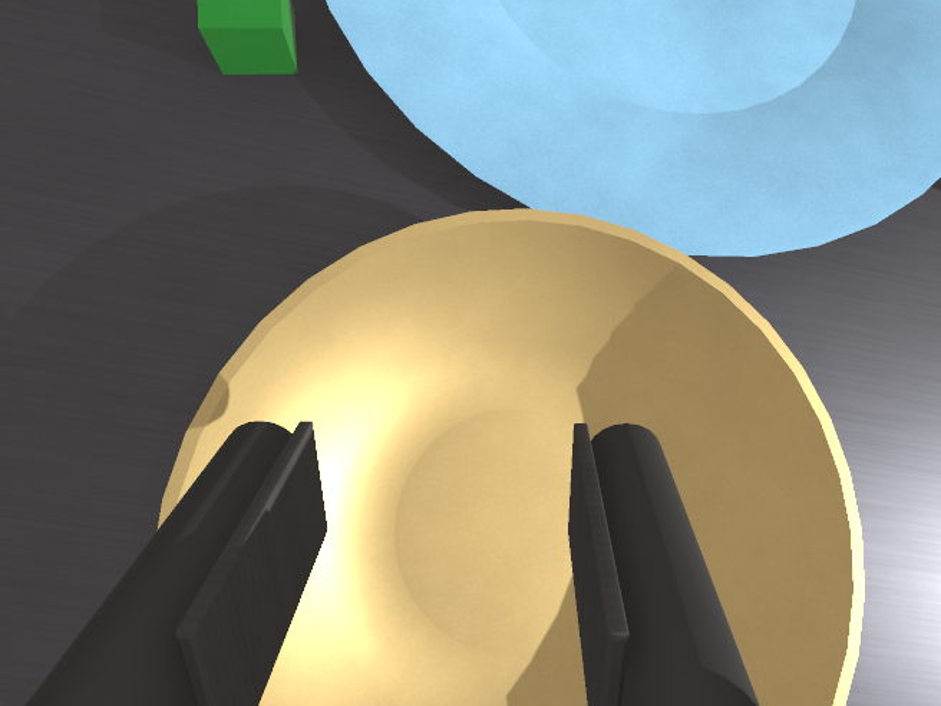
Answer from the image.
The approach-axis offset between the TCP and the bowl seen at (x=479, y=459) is seven centimetres.
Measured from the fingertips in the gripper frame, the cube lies six centimetres left, seven centimetres up and eleven centimetres forward.
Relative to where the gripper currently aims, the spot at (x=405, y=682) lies two centimetres left and nine centimetres down.
